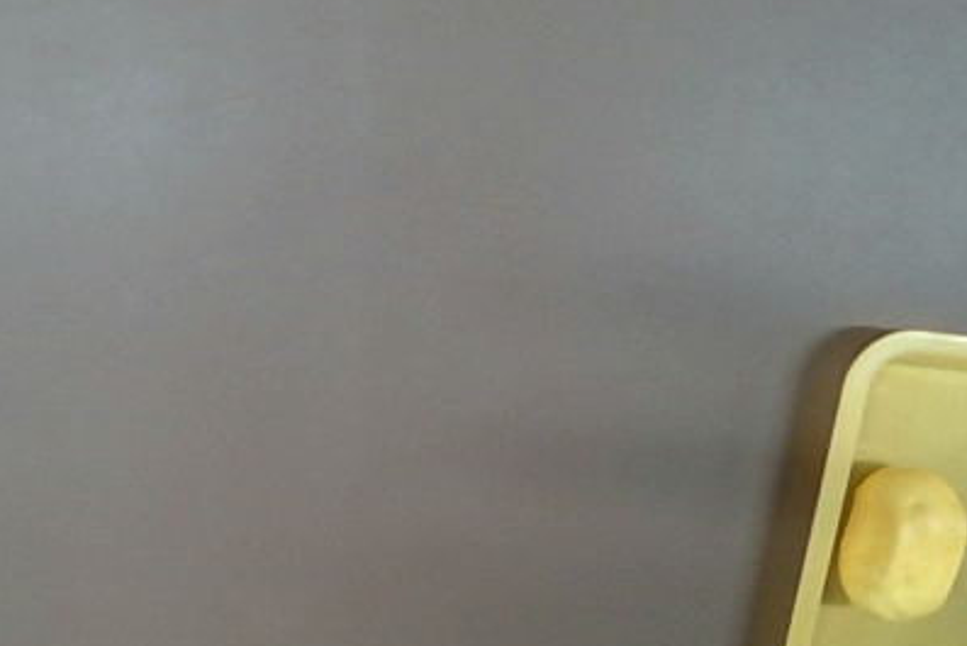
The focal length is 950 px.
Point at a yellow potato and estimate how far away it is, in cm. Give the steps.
Pixel: (904, 539)
Endpoints: (881, 614), (926, 470)
Span in the image = sqrt((926 - 881)**2 + (614 - 470)**2) = 151 px
Actual span ~ 8.8 cm
Depth = focal length * actual span / span in the image = 950 * 8.8 / 151 = 55.4 cm
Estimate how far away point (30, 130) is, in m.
0.558
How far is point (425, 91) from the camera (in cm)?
54.3
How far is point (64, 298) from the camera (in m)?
0.577
